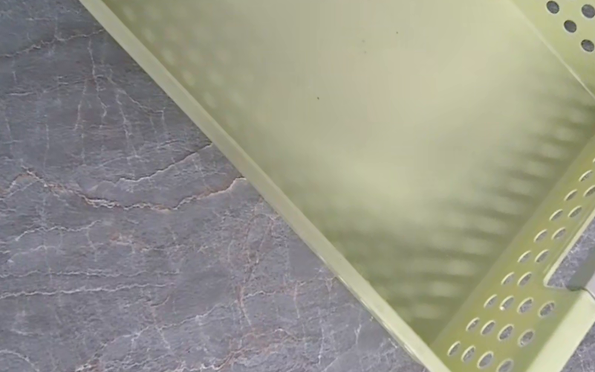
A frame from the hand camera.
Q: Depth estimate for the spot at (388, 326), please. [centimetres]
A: 18.1 centimetres.
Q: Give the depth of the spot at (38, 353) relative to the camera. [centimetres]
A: 24.8 centimetres.
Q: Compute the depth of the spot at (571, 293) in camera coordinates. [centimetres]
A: 19.2 centimetres.
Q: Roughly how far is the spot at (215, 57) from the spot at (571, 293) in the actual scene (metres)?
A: 0.205 metres.
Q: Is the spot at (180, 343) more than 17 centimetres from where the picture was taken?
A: Yes.
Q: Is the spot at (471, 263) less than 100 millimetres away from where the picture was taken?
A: No.
